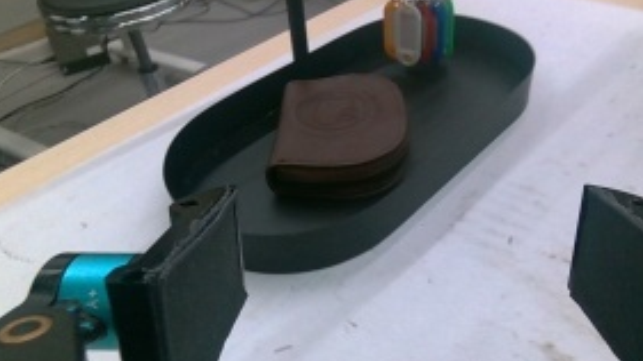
**Question:** Of two statements, 'the black oval tray at pixel 465,97 is left of the centre' and 'the black oval tray at pixel 465,97 is right of the centre', which is true, the first or the second?
a. the first
b. the second
**Answer:** b

**Question:** Which half of the picture would contain the part of the black oval tray at pixel 465,97, right or left, after a flip that keeps the top and bottom edges where they are?
a. right
b. left
**Answer:** b

